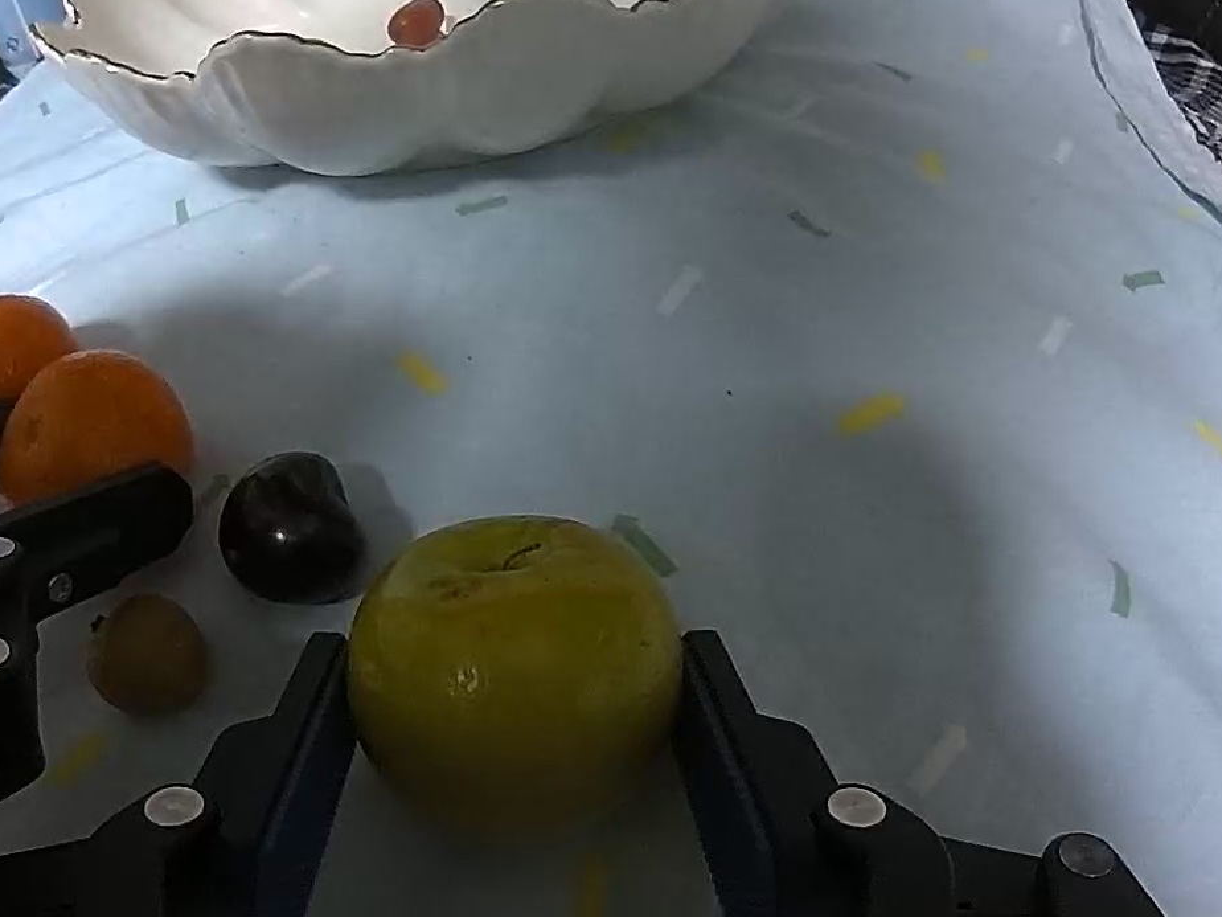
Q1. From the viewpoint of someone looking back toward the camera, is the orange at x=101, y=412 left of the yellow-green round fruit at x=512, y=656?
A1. no

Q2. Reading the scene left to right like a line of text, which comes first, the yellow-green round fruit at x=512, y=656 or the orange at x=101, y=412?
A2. the orange

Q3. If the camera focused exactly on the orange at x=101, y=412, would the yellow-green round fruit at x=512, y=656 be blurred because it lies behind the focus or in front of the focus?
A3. in front of the focus

